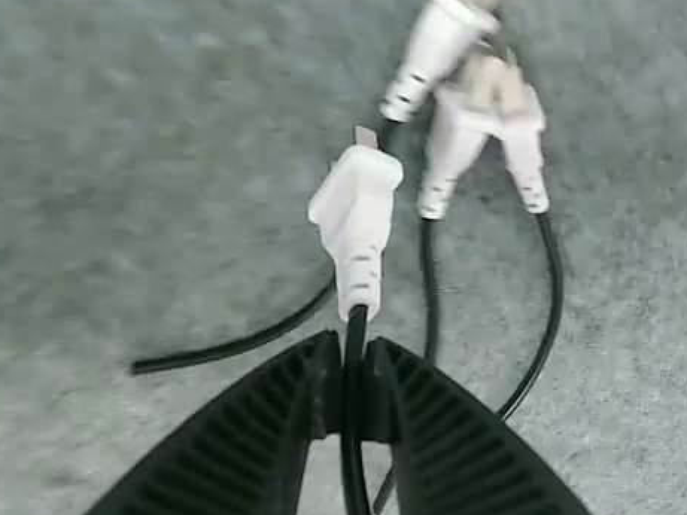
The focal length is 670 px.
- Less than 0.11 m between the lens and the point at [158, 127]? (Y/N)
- N
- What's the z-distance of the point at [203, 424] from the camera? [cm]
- 10 cm
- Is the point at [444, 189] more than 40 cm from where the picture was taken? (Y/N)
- N
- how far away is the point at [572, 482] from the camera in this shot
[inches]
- 11 in
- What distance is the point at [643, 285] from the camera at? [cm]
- 25 cm
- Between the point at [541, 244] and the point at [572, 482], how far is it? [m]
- 0.12 m
